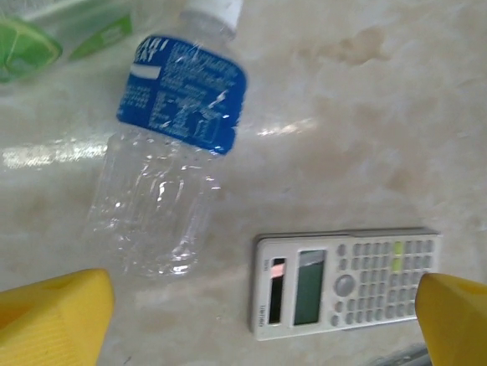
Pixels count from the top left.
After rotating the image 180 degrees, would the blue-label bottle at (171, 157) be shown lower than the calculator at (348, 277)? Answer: yes
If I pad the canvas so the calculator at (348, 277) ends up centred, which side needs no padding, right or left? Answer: left
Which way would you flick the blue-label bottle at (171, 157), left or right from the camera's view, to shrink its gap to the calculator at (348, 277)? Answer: right
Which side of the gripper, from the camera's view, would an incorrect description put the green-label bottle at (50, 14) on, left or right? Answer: right
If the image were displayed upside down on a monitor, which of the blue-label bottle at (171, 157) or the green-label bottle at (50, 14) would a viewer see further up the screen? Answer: the blue-label bottle
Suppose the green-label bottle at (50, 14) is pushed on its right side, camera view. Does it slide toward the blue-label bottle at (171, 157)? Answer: no
